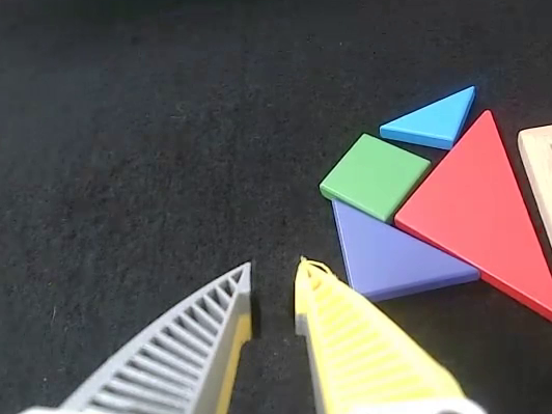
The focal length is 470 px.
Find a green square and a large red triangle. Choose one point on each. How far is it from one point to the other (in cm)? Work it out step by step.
Green square: at (376, 176), depth: about 20.4 cm
Large red triangle: at (477, 215), depth: about 18.5 cm
Offset in the image plane: about 3.9 cm
Depth offset = 20.4 - 18.5 = 1.9 cm
Straight-line distance = sqrt(offset in the image plane^2 + depth offset^2) = sqrt(3.9^2 + 1.9^2) = 4.3 cm
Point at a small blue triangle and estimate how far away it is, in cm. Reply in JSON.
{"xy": [434, 120], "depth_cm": 21.6}
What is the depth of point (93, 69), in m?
0.320
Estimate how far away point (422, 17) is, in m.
0.266
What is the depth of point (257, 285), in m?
0.204
